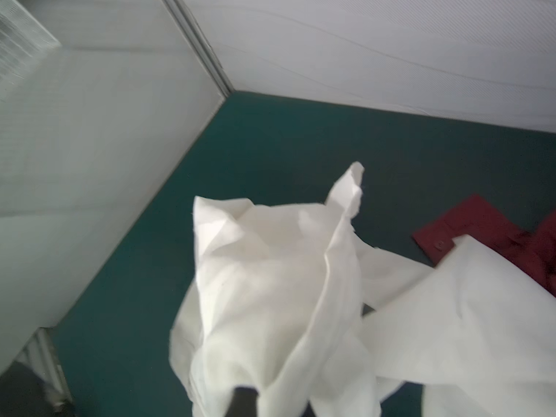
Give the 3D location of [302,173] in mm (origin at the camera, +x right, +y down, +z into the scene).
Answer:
(47, -65, 484)

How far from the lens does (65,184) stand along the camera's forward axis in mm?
496

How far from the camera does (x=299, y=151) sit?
1.679 feet

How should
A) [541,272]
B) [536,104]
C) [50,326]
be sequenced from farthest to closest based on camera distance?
[50,326], [536,104], [541,272]

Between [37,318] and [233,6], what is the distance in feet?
2.529

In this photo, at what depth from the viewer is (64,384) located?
45.3 cm

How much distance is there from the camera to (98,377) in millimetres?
435

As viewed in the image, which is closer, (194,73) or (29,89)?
(29,89)

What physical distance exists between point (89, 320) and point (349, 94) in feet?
2.274

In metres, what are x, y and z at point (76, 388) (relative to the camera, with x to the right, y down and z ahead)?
(-0.372, 0.310, 0.440)

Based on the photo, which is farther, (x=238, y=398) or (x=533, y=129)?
(x=533, y=129)

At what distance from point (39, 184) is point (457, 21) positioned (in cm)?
73.7

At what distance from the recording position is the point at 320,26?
0.405 m

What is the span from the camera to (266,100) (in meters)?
0.626

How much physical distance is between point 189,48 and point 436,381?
2.462 feet

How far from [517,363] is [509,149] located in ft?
0.882

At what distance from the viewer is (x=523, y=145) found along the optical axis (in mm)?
372

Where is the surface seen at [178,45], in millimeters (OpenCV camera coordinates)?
(-246, -376, 575)

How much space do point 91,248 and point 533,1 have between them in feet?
2.744

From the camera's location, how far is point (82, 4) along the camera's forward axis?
428 millimetres

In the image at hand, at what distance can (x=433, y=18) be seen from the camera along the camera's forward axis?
31.7 centimetres

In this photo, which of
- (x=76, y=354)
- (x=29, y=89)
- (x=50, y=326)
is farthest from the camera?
(x=50, y=326)

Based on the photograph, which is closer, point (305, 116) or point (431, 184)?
point (431, 184)
